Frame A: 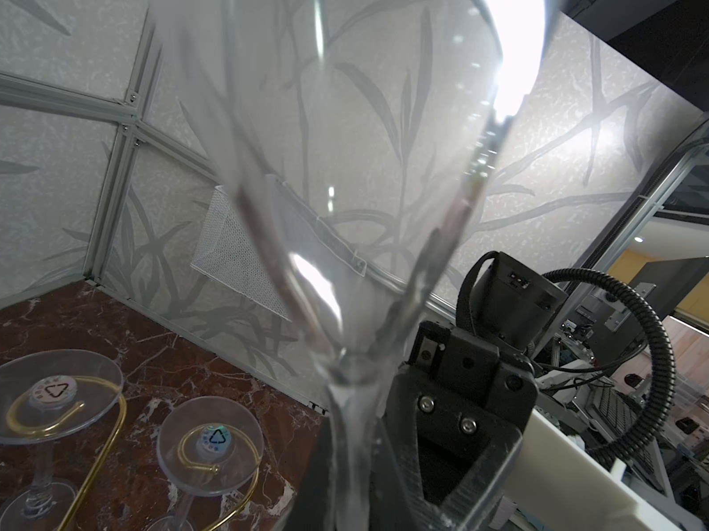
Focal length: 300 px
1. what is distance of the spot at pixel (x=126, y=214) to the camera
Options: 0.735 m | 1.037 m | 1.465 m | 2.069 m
0.735 m
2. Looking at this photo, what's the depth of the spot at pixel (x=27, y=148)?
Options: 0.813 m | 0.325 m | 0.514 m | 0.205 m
0.514 m
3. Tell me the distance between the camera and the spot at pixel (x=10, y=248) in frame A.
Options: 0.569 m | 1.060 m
0.569 m
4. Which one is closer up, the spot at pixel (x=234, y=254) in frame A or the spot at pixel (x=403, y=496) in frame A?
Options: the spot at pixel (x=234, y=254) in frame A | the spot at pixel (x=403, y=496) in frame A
the spot at pixel (x=403, y=496) in frame A
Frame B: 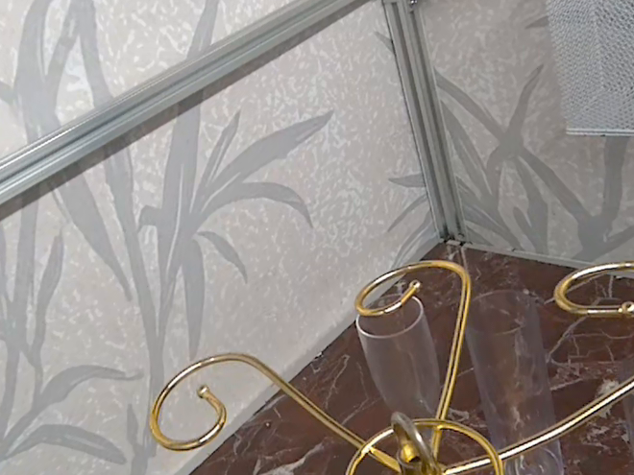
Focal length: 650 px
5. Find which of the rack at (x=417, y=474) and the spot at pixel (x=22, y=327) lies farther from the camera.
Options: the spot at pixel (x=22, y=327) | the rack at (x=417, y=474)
the spot at pixel (x=22, y=327)
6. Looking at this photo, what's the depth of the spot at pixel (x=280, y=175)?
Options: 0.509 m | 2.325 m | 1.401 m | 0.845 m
0.845 m
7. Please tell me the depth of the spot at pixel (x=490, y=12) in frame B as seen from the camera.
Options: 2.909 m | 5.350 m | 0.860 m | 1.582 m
0.860 m
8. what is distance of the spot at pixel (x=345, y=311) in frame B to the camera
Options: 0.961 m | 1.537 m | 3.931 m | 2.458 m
0.961 m
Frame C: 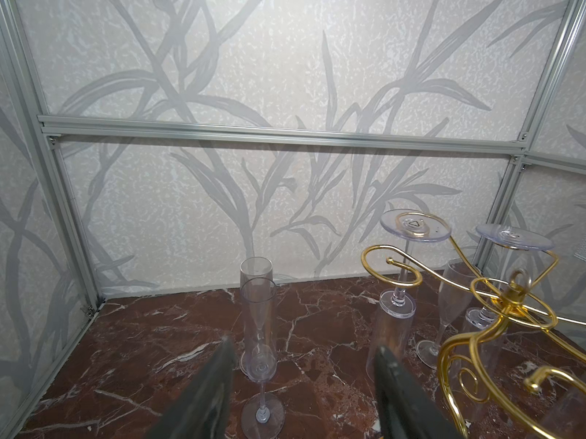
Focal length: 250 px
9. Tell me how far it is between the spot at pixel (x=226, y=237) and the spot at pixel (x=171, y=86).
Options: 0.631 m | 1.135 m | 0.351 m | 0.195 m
0.351 m
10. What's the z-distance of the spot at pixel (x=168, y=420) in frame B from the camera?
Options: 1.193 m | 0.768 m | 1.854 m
0.768 m
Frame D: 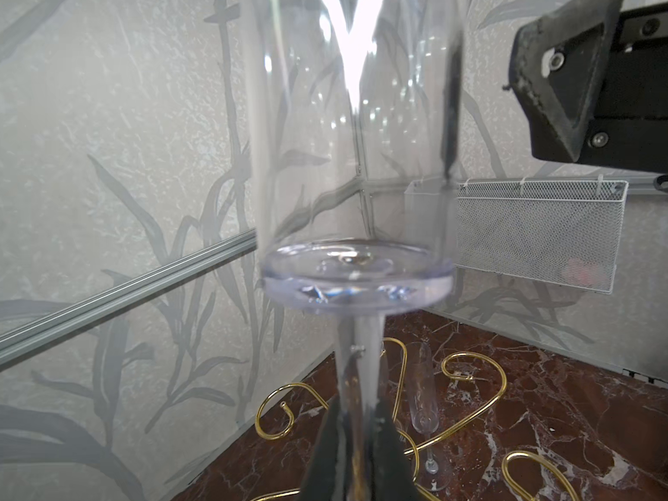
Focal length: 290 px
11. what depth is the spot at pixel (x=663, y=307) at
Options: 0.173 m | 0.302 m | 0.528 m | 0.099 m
0.528 m
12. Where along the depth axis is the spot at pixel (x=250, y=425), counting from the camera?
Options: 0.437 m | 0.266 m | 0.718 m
0.718 m
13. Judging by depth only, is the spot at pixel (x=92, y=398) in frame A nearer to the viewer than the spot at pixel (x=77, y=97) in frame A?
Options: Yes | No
Yes
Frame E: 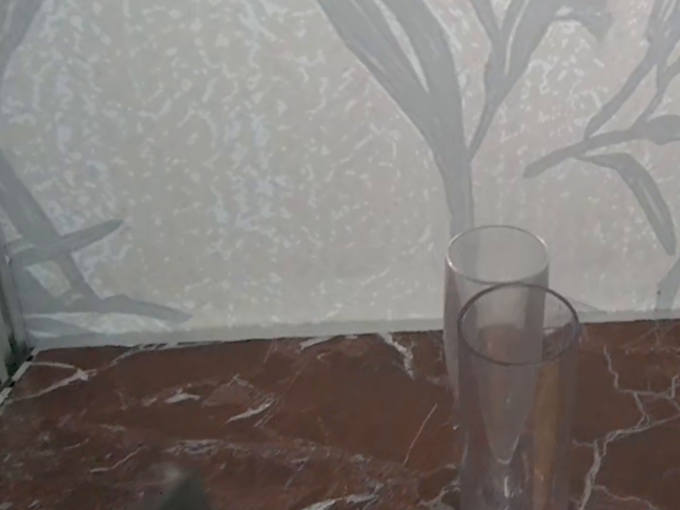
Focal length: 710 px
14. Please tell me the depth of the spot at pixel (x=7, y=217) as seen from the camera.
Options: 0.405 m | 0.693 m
0.693 m
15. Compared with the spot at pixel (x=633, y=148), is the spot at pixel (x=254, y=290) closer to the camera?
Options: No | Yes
No
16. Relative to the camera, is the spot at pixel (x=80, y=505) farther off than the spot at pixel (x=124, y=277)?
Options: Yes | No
No
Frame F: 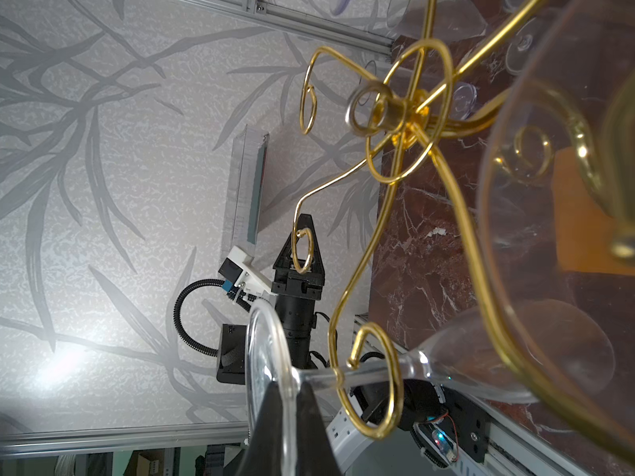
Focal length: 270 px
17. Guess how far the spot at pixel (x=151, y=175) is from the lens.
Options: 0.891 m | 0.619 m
0.619 m
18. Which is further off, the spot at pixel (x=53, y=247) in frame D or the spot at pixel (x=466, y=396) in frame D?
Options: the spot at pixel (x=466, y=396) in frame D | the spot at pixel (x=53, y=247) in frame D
the spot at pixel (x=466, y=396) in frame D
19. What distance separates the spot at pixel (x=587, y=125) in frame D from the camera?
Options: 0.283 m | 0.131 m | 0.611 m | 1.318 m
0.131 m
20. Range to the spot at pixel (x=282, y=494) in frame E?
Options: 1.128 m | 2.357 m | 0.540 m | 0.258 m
0.540 m
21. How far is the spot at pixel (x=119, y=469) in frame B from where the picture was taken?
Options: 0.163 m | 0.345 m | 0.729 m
0.729 m
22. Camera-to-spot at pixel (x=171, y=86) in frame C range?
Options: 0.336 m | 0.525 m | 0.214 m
0.525 m
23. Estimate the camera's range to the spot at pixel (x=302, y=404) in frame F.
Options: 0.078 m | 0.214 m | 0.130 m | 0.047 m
0.078 m
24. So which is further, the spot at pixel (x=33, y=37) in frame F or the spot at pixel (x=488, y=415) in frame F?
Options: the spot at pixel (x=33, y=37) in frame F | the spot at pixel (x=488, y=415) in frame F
the spot at pixel (x=33, y=37) in frame F
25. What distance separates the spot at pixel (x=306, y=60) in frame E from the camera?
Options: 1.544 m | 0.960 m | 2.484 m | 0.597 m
0.597 m
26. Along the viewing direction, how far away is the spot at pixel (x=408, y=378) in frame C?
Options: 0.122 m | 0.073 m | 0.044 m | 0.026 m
0.073 m
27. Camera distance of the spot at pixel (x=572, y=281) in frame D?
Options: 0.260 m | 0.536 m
0.536 m
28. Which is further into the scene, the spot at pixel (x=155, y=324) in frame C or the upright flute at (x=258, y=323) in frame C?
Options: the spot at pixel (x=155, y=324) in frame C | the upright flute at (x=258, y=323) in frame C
the spot at pixel (x=155, y=324) in frame C
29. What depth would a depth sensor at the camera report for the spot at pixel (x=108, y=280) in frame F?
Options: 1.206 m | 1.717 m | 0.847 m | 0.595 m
0.595 m
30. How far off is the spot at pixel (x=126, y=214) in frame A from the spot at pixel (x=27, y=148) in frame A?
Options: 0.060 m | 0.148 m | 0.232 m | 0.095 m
0.232 m
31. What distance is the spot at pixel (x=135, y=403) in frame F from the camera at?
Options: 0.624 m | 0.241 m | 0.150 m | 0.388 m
0.624 m
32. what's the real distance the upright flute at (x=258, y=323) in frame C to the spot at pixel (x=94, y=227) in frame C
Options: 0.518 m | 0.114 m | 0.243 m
0.518 m
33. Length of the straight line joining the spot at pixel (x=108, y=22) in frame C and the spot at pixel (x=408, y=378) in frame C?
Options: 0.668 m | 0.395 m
0.668 m
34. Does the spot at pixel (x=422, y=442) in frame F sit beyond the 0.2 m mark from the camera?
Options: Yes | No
Yes
